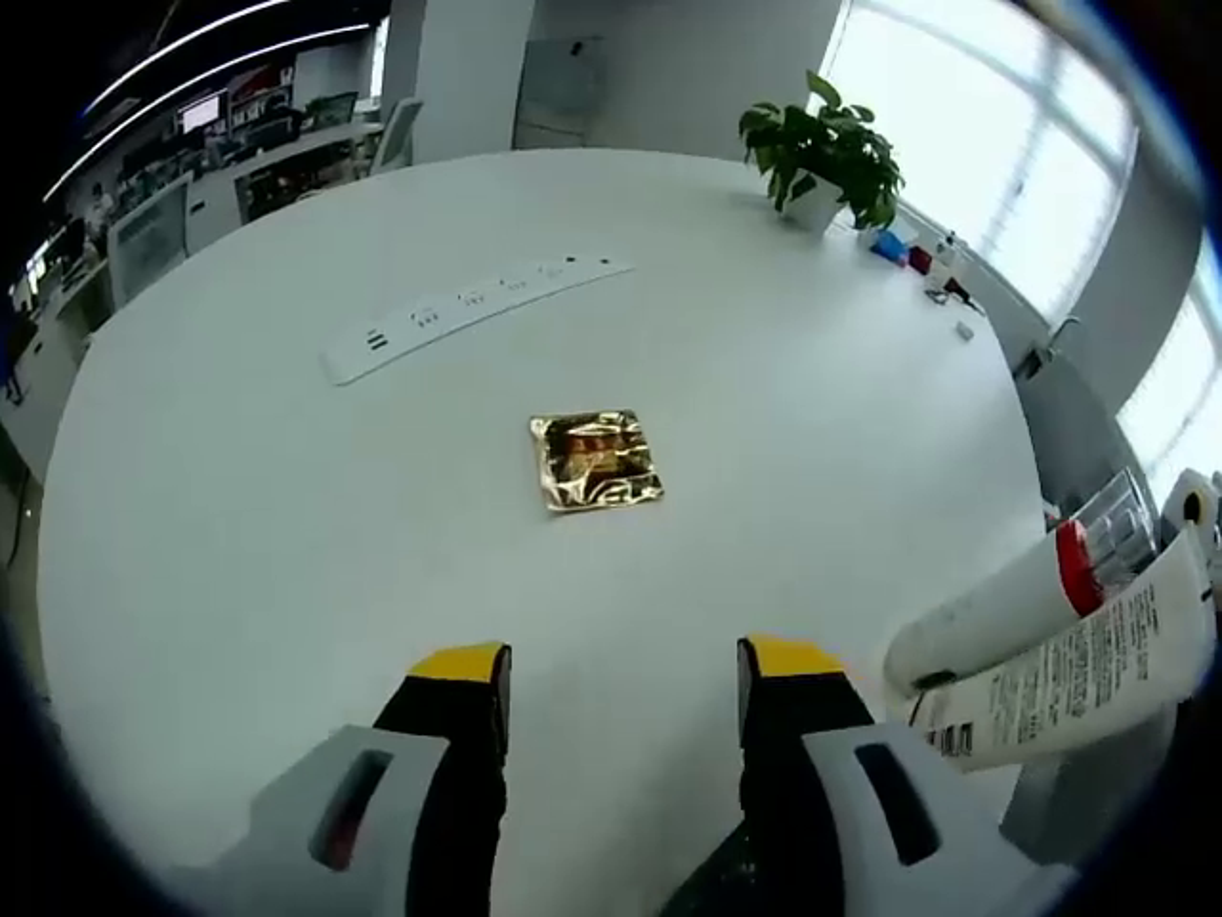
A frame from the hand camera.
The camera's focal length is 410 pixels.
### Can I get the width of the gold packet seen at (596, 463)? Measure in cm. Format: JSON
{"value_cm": 6.2}

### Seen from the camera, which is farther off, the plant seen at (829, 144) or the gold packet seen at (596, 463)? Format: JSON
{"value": "plant"}

